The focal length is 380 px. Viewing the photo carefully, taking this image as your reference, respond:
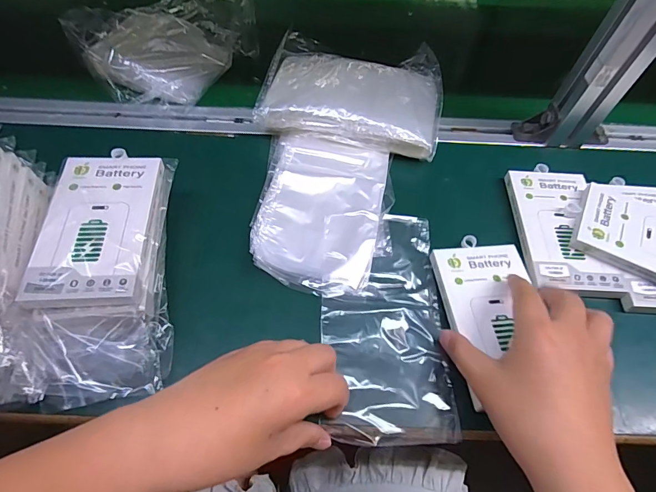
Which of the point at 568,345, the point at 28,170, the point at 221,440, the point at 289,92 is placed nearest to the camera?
the point at 221,440

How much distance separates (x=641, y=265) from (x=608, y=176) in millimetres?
120

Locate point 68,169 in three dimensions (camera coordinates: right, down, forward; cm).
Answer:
(-21.7, -6.4, 32.1)

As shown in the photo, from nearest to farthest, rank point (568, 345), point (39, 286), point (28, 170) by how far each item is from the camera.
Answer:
point (568, 345) < point (39, 286) < point (28, 170)

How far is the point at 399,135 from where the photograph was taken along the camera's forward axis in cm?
39.2

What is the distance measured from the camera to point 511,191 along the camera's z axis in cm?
38.8

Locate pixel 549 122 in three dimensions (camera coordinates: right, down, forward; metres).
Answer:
(0.243, -0.135, 0.420)

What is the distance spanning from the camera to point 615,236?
0.339m

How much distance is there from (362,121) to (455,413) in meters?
0.279

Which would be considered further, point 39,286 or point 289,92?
point 289,92

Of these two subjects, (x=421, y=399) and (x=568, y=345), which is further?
(x=421, y=399)

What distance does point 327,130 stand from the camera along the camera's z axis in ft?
1.319

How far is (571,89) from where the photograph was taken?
392mm

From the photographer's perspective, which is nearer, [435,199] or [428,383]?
[428,383]

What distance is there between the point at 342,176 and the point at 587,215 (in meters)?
0.230

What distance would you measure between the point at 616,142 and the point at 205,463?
1.694 feet

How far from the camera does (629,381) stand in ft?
0.987

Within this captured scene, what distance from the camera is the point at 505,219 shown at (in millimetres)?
377

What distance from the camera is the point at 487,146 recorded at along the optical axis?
0.437 metres

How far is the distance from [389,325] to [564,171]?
0.842ft

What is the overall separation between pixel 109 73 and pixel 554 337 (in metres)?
0.493

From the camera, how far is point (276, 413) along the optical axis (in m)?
0.217

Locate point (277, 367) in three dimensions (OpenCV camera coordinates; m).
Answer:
(-0.030, 0.073, 0.230)
